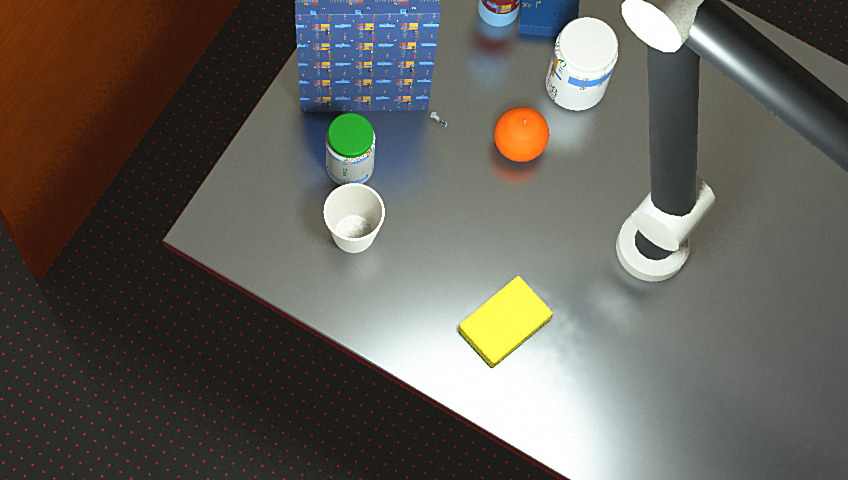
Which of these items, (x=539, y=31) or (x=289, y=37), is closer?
(x=539, y=31)

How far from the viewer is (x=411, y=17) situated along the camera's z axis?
2069mm

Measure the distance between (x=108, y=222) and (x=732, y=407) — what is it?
1337 millimetres

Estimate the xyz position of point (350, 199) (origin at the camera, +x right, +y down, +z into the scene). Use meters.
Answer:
(-0.102, -0.056, 2.246)

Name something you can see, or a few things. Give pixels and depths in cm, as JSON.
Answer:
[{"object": "jar", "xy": [350, 149], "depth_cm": 219.4}, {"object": "sponge", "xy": [504, 322], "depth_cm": 221.5}]

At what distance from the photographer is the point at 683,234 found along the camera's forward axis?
6.920 ft

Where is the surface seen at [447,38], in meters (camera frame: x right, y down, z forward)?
(0.035, -0.299, 2.391)

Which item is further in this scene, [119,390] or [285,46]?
[285,46]

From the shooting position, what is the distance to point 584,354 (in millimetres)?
2242

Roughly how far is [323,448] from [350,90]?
880 millimetres

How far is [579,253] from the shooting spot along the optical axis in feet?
7.51

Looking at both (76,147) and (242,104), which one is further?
(242,104)

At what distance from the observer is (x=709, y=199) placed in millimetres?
2125

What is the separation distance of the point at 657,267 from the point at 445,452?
818mm

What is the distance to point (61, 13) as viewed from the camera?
8.063ft

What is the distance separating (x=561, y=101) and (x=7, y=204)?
0.95 m

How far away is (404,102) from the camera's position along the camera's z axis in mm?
2322

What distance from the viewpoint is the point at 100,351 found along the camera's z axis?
116.68 inches
